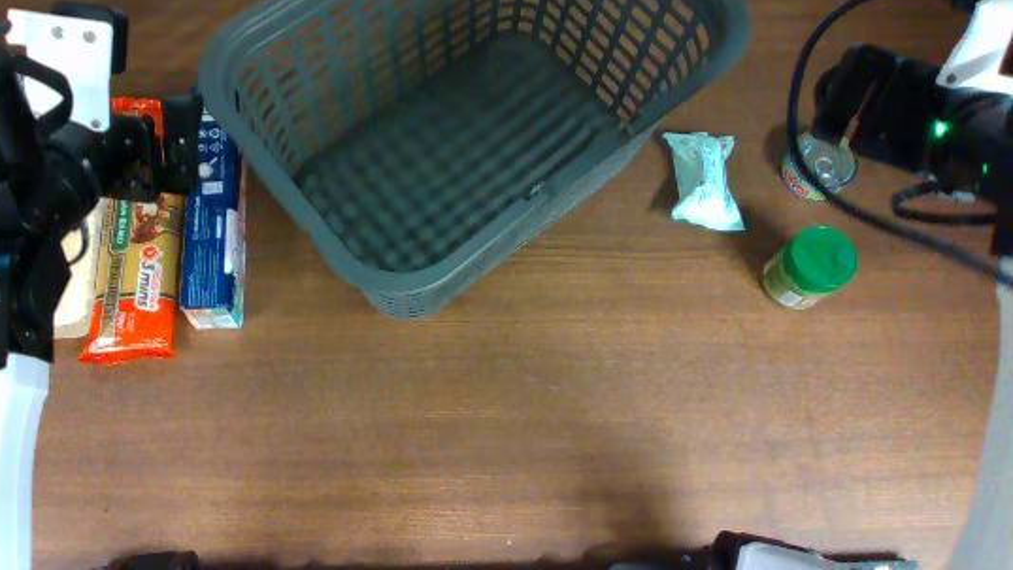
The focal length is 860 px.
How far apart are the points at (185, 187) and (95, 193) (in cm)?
7.0
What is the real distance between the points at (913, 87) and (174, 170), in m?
0.487
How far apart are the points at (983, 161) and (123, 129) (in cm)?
49.6
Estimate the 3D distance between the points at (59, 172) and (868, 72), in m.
0.516
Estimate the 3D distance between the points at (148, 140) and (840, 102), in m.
0.457
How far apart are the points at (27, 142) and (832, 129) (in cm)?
50.7
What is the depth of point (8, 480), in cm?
41.7
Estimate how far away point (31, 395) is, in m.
0.438
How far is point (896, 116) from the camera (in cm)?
54.6
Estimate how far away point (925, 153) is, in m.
0.522
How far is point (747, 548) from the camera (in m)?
0.671
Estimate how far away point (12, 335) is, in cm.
42.1
